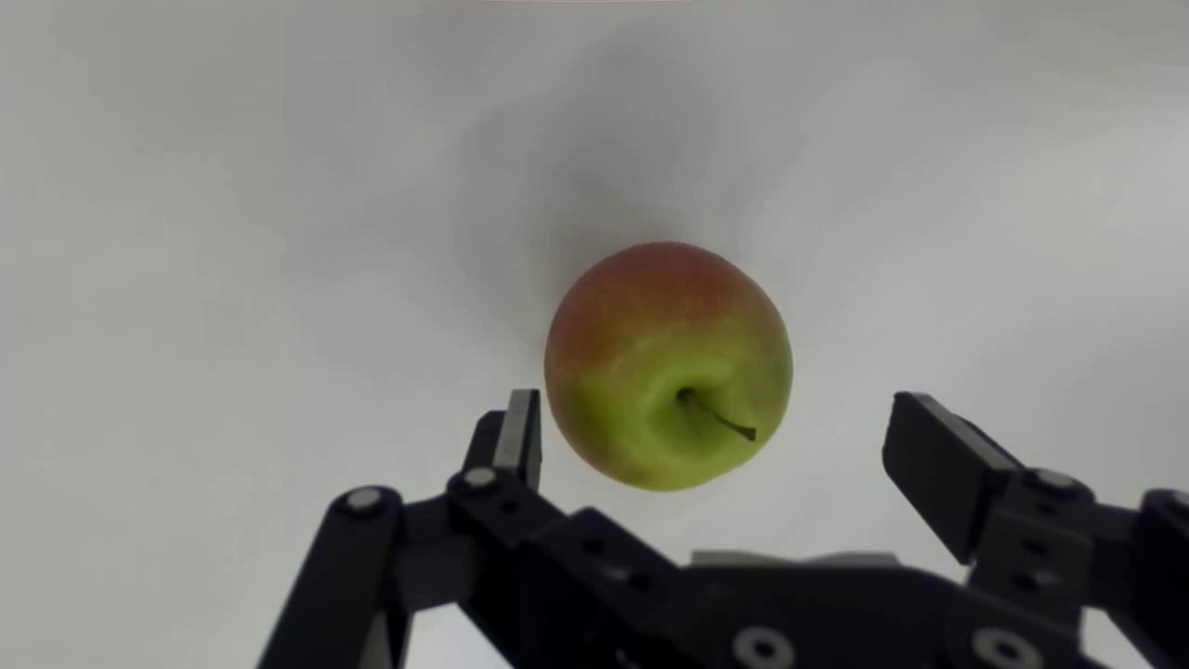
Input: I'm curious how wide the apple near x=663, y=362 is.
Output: Looks like 6.3 centimetres.
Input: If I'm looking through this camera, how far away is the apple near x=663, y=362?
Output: It's roughly 14.7 centimetres from the lens.
